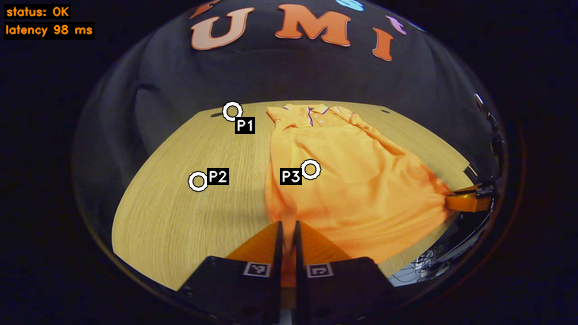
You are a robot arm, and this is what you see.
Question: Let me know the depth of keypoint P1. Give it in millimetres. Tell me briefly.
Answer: The camera sees keypoint P1 at a depth of 553 millimetres.

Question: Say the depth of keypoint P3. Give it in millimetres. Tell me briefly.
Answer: Measured from the camera, keypoint P3 is 238 millimetres away.

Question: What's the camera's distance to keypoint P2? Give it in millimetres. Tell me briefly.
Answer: Seen from the camera, keypoint P2 lies at a depth of 225 millimetres.

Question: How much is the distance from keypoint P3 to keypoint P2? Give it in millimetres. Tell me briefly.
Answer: Straight-line distance, keypoint P3 to keypoint P2: 202 millimetres.

